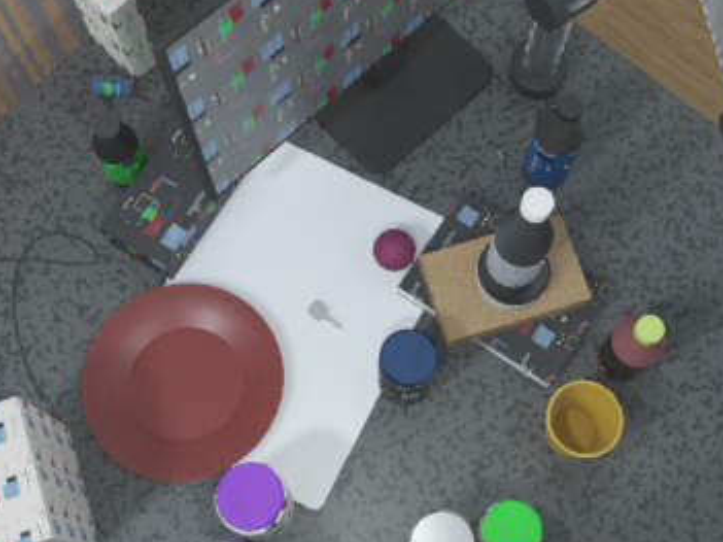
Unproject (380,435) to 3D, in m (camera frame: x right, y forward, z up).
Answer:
(0.022, 1.323, -0.193)

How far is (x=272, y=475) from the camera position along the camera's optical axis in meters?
1.186

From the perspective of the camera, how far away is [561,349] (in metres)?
1.325

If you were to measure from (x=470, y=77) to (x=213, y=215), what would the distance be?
0.377 m

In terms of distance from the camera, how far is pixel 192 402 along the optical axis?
4.367 feet

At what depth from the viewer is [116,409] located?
4.343ft

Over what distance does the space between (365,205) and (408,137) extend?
0.344 ft

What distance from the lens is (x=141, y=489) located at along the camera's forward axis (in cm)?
130.7

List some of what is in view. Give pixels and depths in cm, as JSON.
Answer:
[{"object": "plate", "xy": [182, 382], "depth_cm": 133.8}, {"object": "cup", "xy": [583, 419], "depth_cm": 132.3}, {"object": "ball", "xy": [394, 250], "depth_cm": 133.5}]

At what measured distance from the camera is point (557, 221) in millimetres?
1337

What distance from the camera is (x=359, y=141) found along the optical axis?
1.421 m

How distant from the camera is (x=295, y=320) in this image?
4.473 ft

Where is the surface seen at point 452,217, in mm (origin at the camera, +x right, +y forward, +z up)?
(111, 1373, 66)

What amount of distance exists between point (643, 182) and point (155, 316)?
0.631 m
